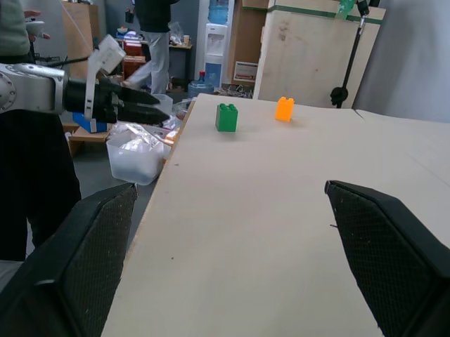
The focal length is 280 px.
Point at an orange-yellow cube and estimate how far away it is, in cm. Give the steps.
Location: (285, 107)
Endpoints: (282, 121), (286, 99)
Size in the image = √((286 - 282)² + (121 - 99)²) = 22 px
Physical size ≈ 4.5 cm
Distance from the camera = focal length · physical size / size in the image = 280 · 4.5 / 22 = 57.3 cm
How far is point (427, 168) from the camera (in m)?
0.430
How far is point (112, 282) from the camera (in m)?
0.077
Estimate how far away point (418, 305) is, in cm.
6.0
